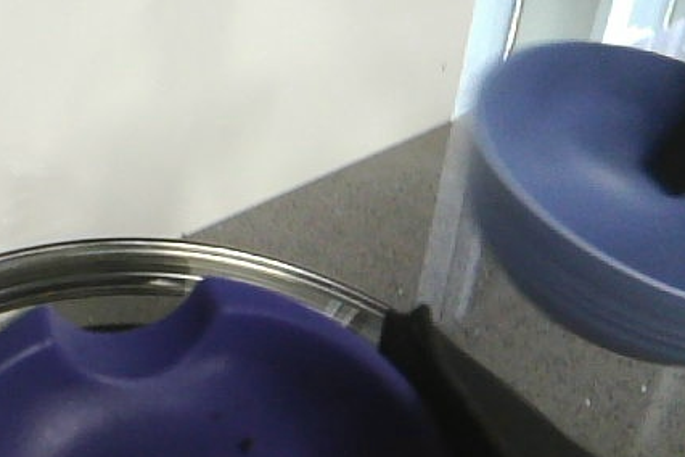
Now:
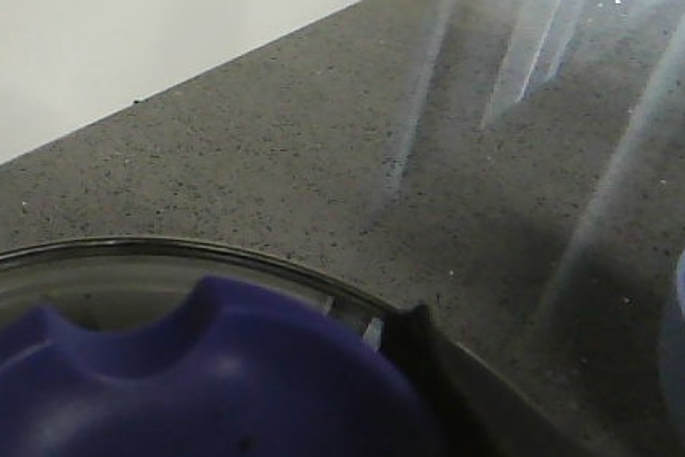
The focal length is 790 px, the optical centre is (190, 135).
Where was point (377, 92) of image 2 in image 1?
[392, 228]
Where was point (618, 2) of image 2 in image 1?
hidden
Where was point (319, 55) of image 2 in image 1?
[344, 196]
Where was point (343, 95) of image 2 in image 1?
[362, 231]
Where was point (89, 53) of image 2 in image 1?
[149, 197]
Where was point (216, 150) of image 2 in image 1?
hidden
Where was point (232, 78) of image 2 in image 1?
[268, 215]
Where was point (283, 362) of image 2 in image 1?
moved
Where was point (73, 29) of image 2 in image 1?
[136, 179]
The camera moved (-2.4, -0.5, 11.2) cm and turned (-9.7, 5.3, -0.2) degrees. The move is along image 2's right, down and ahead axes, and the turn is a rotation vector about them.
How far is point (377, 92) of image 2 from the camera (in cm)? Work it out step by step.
Same point in image 1: (392, 228)
Lens distortion: small
Corrected for the turn = (392, 228) rotated by (9.7, -5.3, 0.2) degrees = (315, 94)
Shift in x = 315 - 377 = -62 px
Pixels from centre = 315 - 190 = 125 px
Depth = (focal length * move right - pixels from centre * move ahead) / shift = (790 * (-2.4) - 125 * 11.2) / (-62) = (-1896 - 1400) / (-62) = -3296 / (-62) = 53.2 cm
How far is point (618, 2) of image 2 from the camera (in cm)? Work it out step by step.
Same point in image 1: hidden, so can't triangulate
Depth ≈ 67.9 cm
